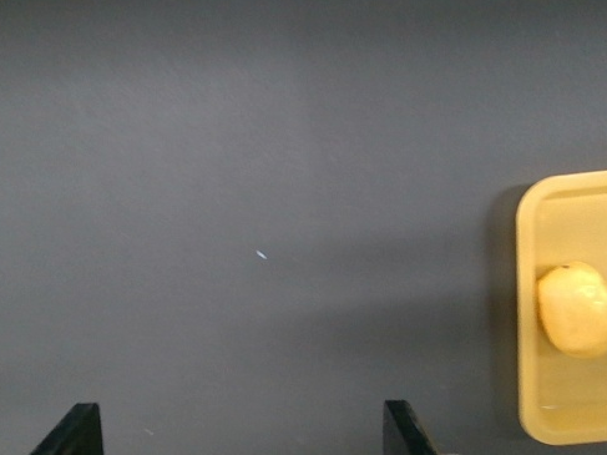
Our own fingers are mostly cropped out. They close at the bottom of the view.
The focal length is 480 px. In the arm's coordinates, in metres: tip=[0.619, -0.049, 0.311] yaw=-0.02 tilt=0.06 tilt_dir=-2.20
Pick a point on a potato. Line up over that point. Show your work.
Potato: at (573, 294)
Where the gripper would land: (275, 270)
Offset right in the image ≈ 0.267 m
Offset up in the image ≈ -0.020 m
Image right, in the arm's axes = (cos(yaw), sin(yaw)) = (cos(-0.02), sin(-0.02)) = (1.000, -0.020)
Image up, in the arm's axes = (-sin(yaw), cos(yaw)) = (0.020, 1.000)
Move = offset right * image right + offset up * image up = 0.267 * (1.000, -0.020) + (-0.020) * (0.020, 1.000) = (0.267, -0.025) m
Goal = tip + move = (0.619, -0.049) + (0.267, -0.025) = (0.886, -0.074) m
Distance to move = sqrt(0.267^2 + (-0.025)^2) = 0.268 m
Already lined up (within 0.02 m)? 0.268 >= 0.02, so no
